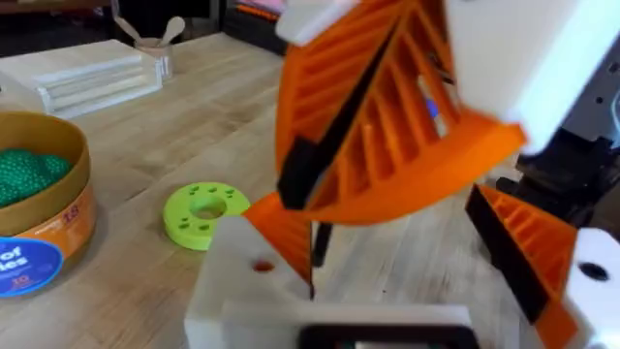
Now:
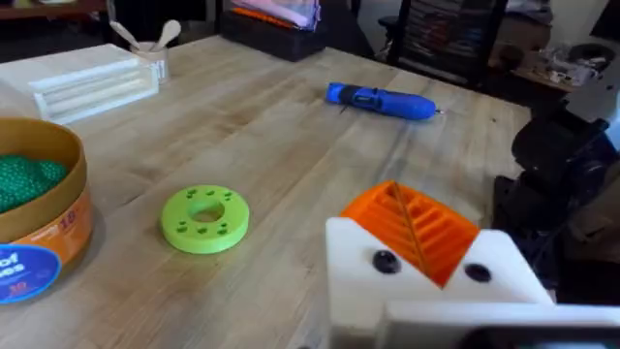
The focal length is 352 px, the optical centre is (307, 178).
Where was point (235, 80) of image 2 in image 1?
[239, 78]
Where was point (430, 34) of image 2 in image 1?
hidden
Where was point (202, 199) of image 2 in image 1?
[205, 195]
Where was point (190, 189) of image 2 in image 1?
[192, 186]
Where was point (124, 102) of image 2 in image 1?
[127, 98]
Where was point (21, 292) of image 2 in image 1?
[23, 285]
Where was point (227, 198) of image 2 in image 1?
[229, 195]
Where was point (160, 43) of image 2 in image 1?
[164, 39]
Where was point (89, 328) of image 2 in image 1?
[91, 322]
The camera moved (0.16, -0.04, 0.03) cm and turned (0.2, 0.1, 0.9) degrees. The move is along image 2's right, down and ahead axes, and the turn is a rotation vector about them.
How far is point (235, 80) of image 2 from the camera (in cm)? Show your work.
In image 1: (239, 78)
Lens distortion: small
Corrected for the turn = (239, 78) rotated by (-0.2, -0.1, -0.9) degrees = (237, 80)
Parallax in x = 237 - 235 = 2 px, too small to triangulate
Depth: about 69.6 cm
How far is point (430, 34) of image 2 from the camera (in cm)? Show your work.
In image 1: hidden, so can't triangulate
Depth: about 164.3 cm
